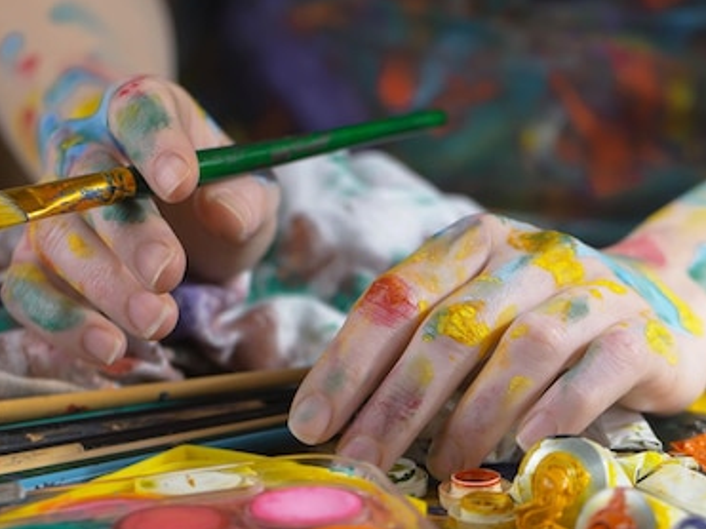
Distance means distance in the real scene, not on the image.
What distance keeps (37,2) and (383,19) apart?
0.30 metres

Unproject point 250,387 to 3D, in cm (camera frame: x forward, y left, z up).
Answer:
(77, 5, -7)

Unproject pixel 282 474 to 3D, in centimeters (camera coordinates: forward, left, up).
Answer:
(61, 3, -9)

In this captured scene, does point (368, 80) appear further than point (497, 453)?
Yes

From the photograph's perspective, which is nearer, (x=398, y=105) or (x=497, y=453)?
(x=497, y=453)

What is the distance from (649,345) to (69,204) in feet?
0.94

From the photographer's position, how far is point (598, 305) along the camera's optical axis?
699 mm

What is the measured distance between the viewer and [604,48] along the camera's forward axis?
1230 millimetres

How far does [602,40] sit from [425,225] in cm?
36

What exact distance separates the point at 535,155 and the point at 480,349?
0.59 metres

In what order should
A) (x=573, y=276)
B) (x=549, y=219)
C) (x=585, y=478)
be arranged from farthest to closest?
1. (x=549, y=219)
2. (x=573, y=276)
3. (x=585, y=478)

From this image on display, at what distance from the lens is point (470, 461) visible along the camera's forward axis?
67 cm

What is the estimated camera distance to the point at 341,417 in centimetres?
67

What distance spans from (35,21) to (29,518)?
66 cm

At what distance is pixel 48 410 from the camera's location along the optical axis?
73 cm

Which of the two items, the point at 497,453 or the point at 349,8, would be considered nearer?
the point at 497,453

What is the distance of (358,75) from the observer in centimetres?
129

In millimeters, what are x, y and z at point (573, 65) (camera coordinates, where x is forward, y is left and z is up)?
(1230, -189, 170)

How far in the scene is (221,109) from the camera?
1.34m

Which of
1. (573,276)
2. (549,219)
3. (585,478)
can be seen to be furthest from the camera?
(549,219)

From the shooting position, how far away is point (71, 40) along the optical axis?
3.64 ft

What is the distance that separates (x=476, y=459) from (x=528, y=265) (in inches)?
4.1

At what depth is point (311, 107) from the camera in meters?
1.30
